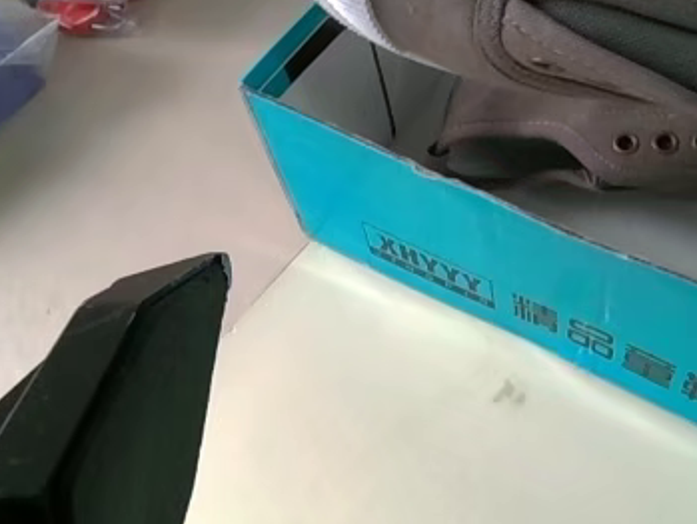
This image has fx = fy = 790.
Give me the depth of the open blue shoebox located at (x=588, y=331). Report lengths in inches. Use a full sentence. The range from the camera to the open blue shoebox located at (x=588, y=331) is 10 in.
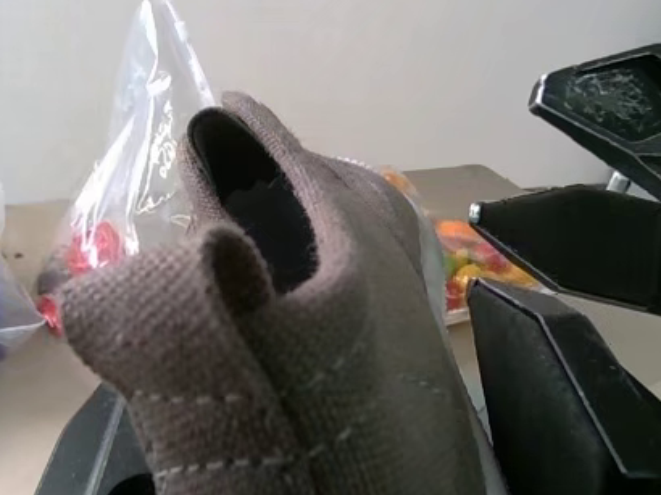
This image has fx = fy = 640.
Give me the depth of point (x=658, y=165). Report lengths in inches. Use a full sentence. The range from the camera to point (x=658, y=165) is 3 in.
